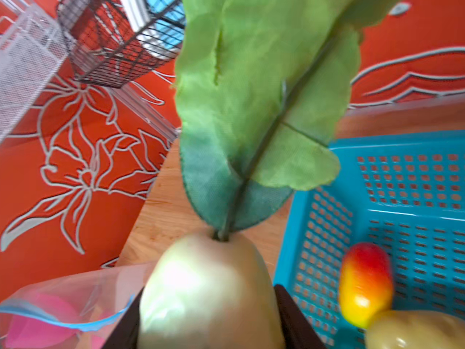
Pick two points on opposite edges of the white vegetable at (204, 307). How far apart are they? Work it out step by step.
True span ≈ 3.8 cm
Edge pixels: (139, 307), (277, 307)
Span in the image = 277 - 139 = 138 px
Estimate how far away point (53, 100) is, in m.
0.603
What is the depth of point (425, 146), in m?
0.226
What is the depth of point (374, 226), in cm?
30.7
